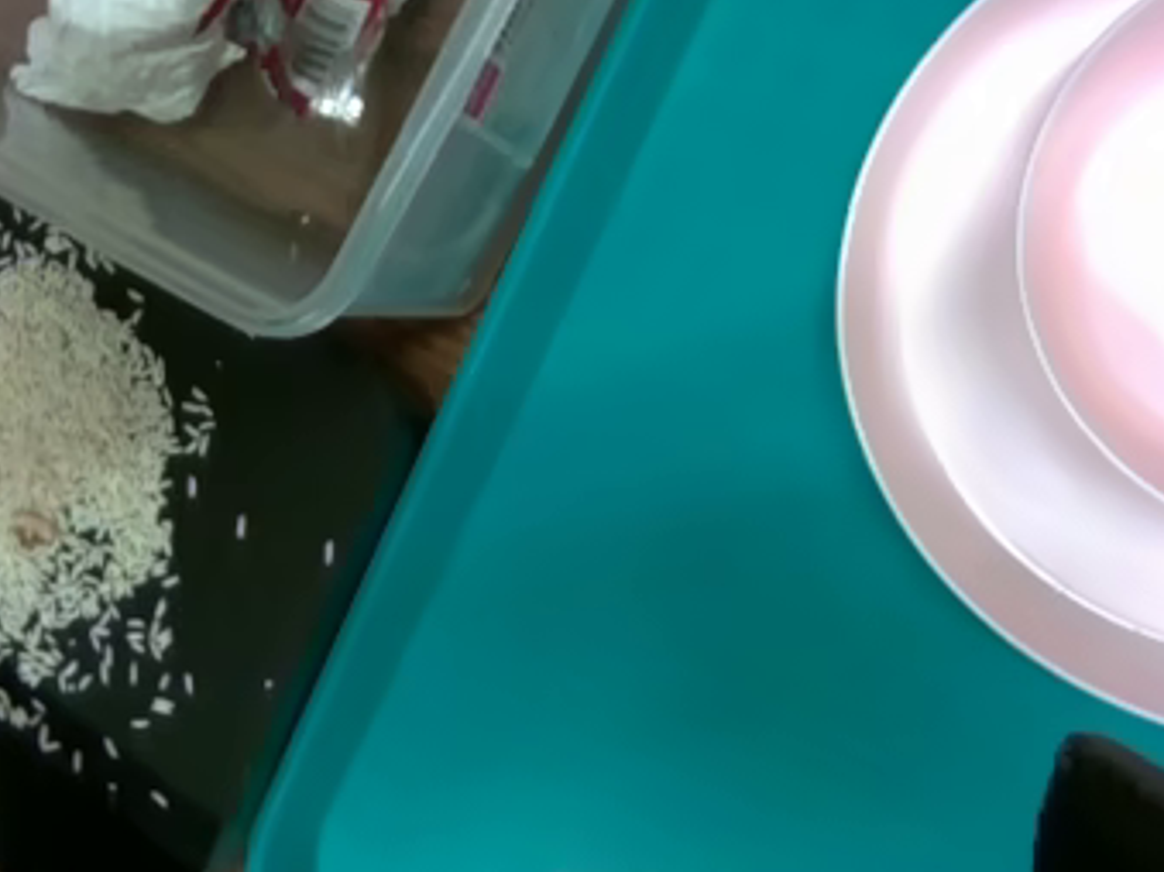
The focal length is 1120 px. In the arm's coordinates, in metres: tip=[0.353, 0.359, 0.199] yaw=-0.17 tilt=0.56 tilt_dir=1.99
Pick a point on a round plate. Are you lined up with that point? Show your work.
Round plate: pixel (1055, 544)
Where the gripper would land: (765, 545)
Offset right in the image ≈ 0.066 m
Offset up in the image ≈ 0.005 m
Image right, in the arm's axes = (cos(yaw), sin(yaw)) = (cos(-0.17), sin(-0.17)) = (0.986, -0.169)
Image up, in the arm's axes = (-sin(yaw), cos(yaw)) = (0.169, 0.986)
Move = offset right · image right + offset up · image up = 0.066 · (0.986, -0.169) + 0.005 · (0.169, 0.986) = (0.066, -0.006) m
Goal = tip + move = (0.353, 0.359) + (0.066, -0.006) = (0.419, 0.353) m
Distance to move = √(0.066² + (-0.006)²) = 0.066 m
Lined up (within 0.02 m)? 0.066 ≥ 0.02, so no
